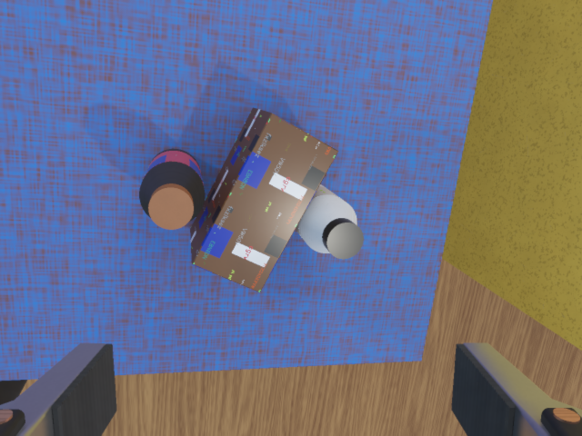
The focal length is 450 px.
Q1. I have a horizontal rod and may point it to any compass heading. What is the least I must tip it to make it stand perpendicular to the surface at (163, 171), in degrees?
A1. 23

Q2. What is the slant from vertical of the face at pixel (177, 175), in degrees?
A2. 24

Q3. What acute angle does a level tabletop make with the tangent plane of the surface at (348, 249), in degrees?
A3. 0

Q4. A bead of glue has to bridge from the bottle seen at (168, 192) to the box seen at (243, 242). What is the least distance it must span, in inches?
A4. 0.5

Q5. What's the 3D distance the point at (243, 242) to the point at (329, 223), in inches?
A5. 2.8

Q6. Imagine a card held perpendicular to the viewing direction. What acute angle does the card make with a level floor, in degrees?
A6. 21

